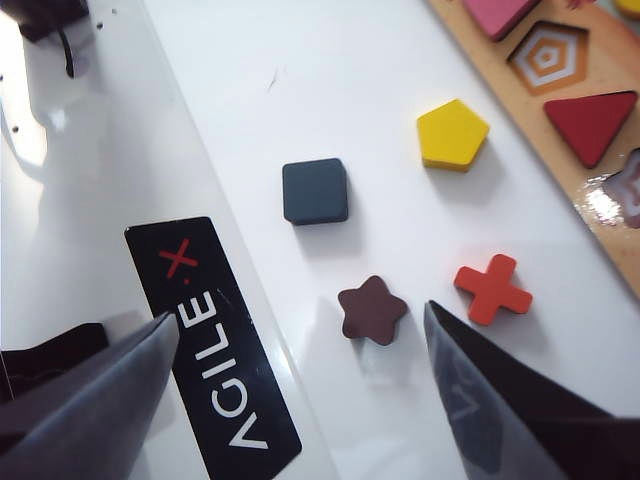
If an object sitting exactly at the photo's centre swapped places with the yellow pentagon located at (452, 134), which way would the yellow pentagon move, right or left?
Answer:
left
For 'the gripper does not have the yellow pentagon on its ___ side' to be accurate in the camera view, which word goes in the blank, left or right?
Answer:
left
